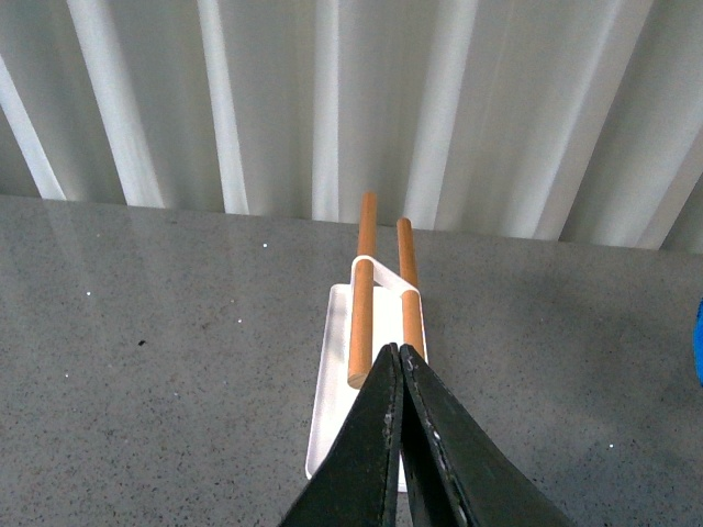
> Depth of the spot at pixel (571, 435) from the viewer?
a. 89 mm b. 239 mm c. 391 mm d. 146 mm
c
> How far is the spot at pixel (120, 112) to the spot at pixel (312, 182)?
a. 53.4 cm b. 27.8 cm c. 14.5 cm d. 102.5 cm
b
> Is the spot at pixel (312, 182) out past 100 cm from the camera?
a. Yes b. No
b
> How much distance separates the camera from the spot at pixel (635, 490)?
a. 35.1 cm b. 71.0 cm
a
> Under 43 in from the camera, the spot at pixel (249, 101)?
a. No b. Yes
b
